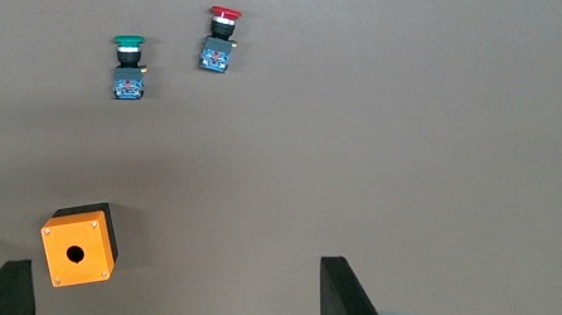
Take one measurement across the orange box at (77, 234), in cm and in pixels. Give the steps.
True size ≈ 9.4 cm
Edges: (73, 208), (86, 283)
Size in the image = sqrt((86 - 73)^2 + (283 - 208)^2) = 76 px
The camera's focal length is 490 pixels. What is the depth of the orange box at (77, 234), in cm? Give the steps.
Depth = focal length * true size / size in the image = 490 * 9.4 / 76 = 60.6 cm
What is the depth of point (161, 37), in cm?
62.4
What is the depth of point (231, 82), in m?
0.631
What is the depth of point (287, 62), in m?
0.627
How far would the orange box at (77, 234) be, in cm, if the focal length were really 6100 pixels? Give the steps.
Depth = focal length * true size / size in the image = 6100 * 9.4 / 76 = 754.5 cm
